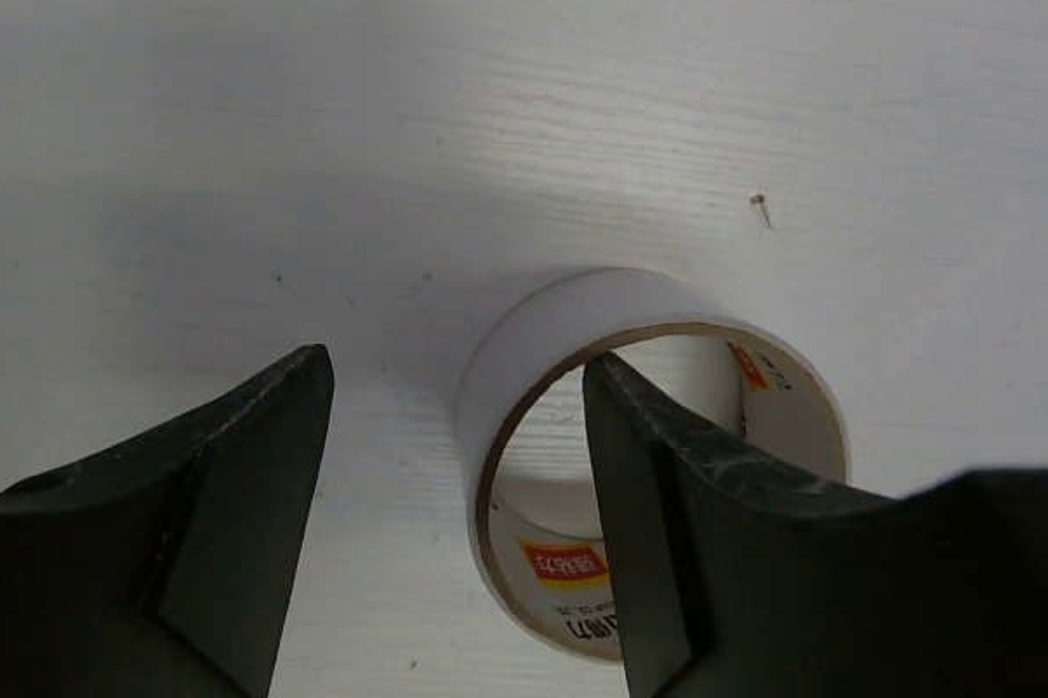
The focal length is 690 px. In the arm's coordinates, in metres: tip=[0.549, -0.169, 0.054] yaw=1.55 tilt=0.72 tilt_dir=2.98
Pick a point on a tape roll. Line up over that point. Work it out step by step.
Tape roll: at (544, 568)
Going straight down, the gripper lands at: (445, 332)
Gap right in the image ≈ 0.024 m
Gap up in the image ≈ -0.058 m
Image right, in the arm's axes = (cos(yaw), sin(yaw)) = (cos(1.55), sin(1.55)) = (0.021, 1.000)
Image up, in the arm's axes = (-sin(yaw), cos(yaw)) = (-1.000, 0.021)
Move = gap right * image right + gap up * image up = 0.024 * (0.021, 1.000) + (-0.058) * (-1.000, 0.021) = (0.059, 0.023) m
Goal = tip + move = (0.549, -0.169) + (0.059, 0.023) = (0.608, -0.146) m
Length of the move = sqrt(0.059^2 + 0.023^2) = 0.063 m
Lined up to begin with (within 0.02 m)? 0.063 >= 0.02, so no
